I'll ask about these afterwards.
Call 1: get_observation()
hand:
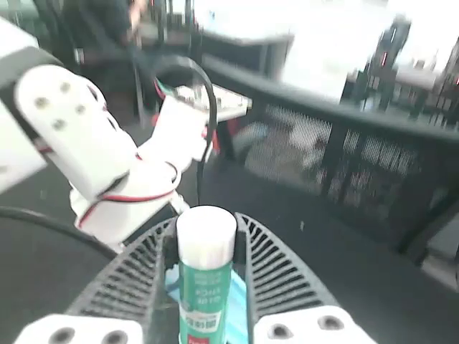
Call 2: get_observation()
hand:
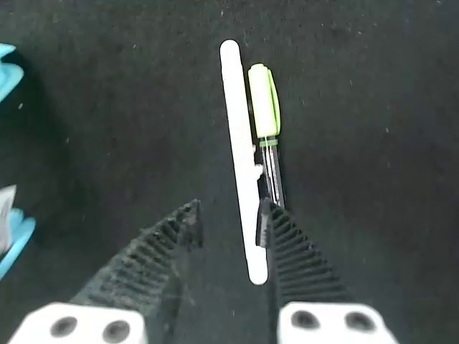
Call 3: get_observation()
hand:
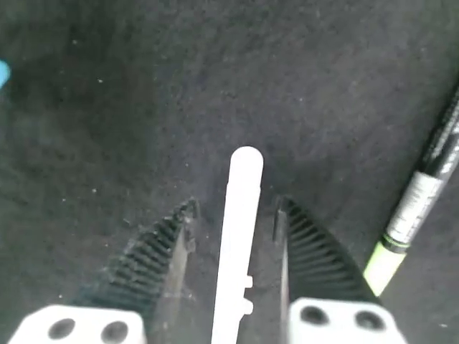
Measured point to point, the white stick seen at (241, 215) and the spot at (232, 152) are 0.028m apart.
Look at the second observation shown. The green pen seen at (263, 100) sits 0.201m from the camera.
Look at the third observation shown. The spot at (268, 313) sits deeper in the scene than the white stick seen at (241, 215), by 0.034m.
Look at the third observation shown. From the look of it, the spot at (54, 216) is 0.149m from the camera.
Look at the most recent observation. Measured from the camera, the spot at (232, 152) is 0.130m away.
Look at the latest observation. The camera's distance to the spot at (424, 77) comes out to 0.114m.
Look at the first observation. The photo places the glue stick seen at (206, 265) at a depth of 0.124m.
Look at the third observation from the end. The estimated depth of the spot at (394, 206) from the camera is 0.505m.
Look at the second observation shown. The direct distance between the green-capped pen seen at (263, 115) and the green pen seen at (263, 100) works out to 0.009m.
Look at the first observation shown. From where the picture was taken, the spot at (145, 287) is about 0.090m away.
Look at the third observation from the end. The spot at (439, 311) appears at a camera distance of 0.391m.
